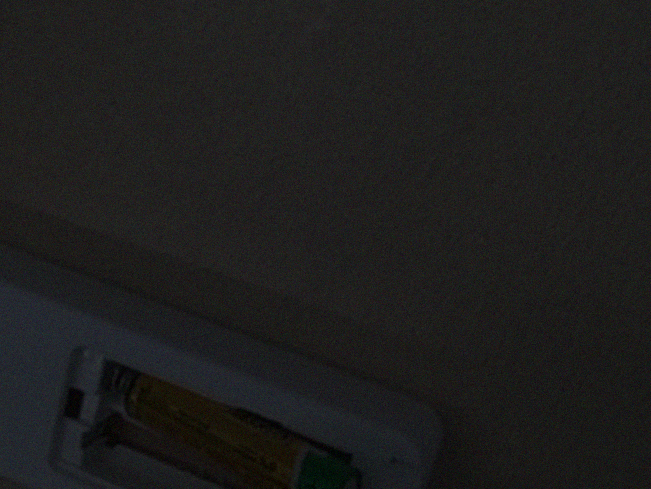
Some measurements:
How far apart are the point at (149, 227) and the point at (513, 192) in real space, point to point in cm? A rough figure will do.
7
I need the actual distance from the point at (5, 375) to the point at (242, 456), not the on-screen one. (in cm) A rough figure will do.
4
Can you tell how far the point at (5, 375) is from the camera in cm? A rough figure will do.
18
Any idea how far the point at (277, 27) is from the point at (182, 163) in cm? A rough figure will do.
3
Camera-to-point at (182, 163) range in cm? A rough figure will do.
19
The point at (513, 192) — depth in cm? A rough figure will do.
17
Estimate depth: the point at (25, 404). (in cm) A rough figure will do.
18
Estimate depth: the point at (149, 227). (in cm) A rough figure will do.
19
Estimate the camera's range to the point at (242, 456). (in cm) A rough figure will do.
17
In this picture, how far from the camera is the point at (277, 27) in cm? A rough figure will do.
18
